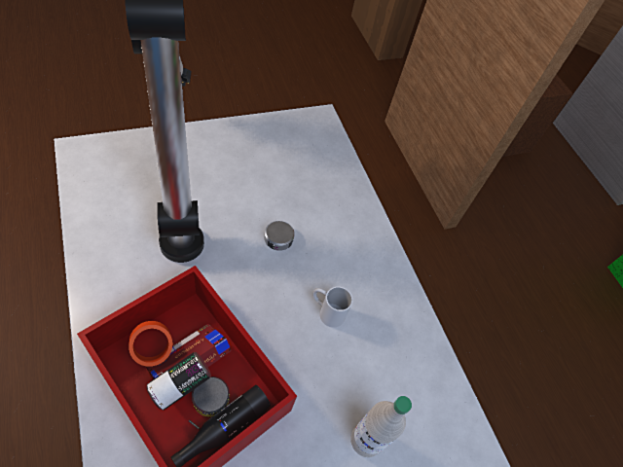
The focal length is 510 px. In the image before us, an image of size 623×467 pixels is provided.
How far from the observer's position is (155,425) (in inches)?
44.58

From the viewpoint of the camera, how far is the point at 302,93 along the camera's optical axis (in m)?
2.863

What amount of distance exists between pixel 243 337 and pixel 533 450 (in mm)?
1385

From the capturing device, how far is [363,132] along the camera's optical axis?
2756mm

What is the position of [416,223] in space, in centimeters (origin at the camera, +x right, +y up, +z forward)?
(50.7, 5.0, 245.5)

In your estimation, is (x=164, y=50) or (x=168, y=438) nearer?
(x=164, y=50)

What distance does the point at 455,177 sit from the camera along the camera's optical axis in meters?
2.288

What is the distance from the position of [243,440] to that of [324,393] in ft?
0.825

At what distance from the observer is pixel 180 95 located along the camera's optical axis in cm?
104.7

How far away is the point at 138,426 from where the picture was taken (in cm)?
101.8

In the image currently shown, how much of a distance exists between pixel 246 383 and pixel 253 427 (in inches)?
6.84

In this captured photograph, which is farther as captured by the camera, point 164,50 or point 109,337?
point 109,337

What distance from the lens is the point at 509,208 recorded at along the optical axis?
8.510 feet

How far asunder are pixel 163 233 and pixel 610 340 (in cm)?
201.1

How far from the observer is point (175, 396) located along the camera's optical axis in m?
1.053

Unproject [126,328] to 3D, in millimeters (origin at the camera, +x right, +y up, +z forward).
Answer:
(-443, -227, 1209)

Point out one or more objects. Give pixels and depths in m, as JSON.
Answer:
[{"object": "can", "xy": [278, 235], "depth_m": 1.424}, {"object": "mug", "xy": [337, 302], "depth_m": 1.349}, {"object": "bottle", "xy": [381, 426], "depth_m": 0.998}]

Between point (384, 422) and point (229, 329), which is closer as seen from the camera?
point (384, 422)
